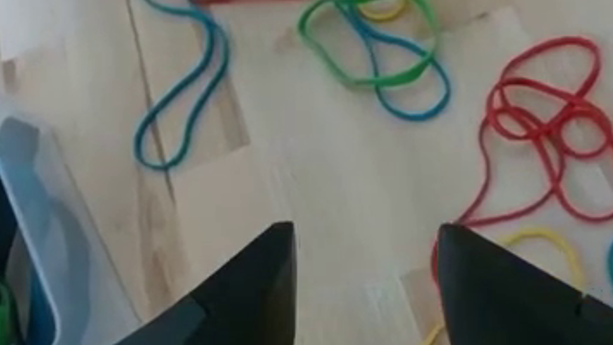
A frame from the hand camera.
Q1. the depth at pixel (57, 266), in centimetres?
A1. Around 24.0 centimetres.

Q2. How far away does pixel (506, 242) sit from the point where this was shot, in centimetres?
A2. Around 21.4 centimetres.

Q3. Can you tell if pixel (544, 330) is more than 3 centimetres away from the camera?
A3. Yes.

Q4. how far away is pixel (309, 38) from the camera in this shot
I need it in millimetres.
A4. Around 264 millimetres.

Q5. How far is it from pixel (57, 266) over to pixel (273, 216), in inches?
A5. Around 3.7 inches.

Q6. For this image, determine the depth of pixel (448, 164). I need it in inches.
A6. Around 9.0 inches.

